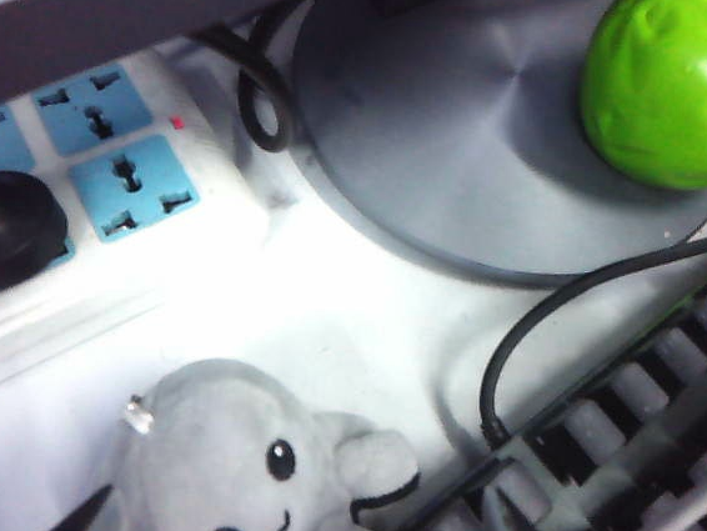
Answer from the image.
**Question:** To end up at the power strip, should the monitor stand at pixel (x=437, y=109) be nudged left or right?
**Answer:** left

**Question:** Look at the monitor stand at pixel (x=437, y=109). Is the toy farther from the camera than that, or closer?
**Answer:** closer

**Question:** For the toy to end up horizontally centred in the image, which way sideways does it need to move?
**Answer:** right

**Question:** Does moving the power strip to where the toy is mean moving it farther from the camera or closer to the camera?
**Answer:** closer

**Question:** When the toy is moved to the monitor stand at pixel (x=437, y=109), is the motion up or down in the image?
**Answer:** up

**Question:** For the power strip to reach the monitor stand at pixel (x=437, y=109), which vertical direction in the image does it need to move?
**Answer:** up

